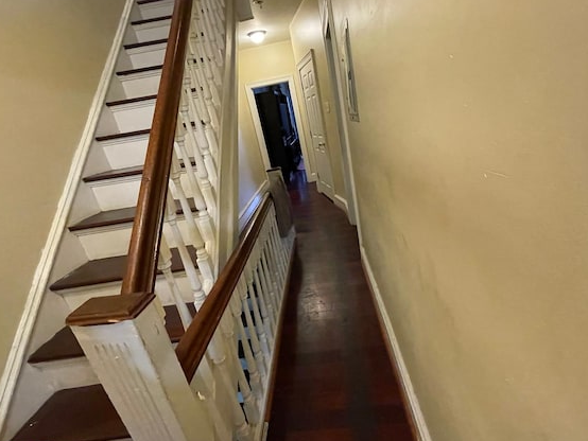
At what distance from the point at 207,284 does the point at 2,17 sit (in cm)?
153

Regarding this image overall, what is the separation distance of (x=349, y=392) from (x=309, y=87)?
4.16 m

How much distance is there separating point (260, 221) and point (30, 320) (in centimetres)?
118

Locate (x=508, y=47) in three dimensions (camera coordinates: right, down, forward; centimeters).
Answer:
(27, -22, 38)

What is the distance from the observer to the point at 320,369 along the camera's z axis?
190cm

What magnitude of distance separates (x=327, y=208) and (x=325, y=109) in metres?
1.36

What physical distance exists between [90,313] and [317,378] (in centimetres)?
146

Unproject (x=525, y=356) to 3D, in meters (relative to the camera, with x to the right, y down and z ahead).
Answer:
(0.34, 0.20, 0.46)

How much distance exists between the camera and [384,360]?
1.84 metres

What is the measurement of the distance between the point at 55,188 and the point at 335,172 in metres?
3.30

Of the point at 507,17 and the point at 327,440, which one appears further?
the point at 327,440

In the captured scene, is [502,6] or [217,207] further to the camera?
[217,207]

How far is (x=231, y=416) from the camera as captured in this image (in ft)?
4.25

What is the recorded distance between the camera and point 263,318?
1.98m

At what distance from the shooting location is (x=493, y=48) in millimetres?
420

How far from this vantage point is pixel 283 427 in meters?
1.62

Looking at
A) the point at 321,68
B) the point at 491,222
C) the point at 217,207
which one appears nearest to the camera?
the point at 491,222

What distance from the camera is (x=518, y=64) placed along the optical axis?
0.37 metres

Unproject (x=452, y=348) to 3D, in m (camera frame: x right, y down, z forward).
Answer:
(0.39, 0.32, 0.79)

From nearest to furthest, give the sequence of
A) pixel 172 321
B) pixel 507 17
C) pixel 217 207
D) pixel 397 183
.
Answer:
pixel 507 17 → pixel 397 183 → pixel 172 321 → pixel 217 207

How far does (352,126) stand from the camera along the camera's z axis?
2.18 meters

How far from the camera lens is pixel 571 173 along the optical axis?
0.31 m

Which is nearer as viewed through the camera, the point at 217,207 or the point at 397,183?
the point at 397,183
